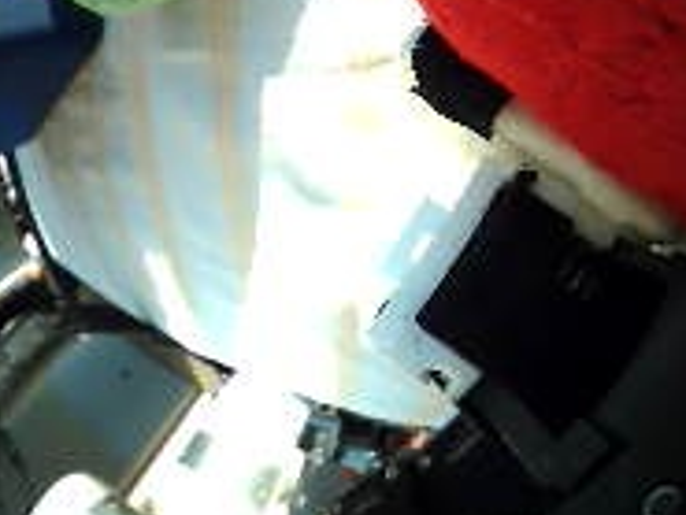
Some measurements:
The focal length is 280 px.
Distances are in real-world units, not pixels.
[INFO] measured distance the spot at pixel (409,146) to the spot at pixel (187,276): 18 cm
[INFO] measured distance the spot at pixel (139,38) to the spot at pixel (228,416): 30 cm
[INFO] measured distance the spot at pixel (346,279) to the spot at pixel (239,190): 7 cm
[INFO] range to the spot at pixel (187,276): 19 cm
[INFO] the spot at pixel (228,416) distance to camera: 25 cm
[INFO] depth to the spot at pixel (239,190): 13 cm
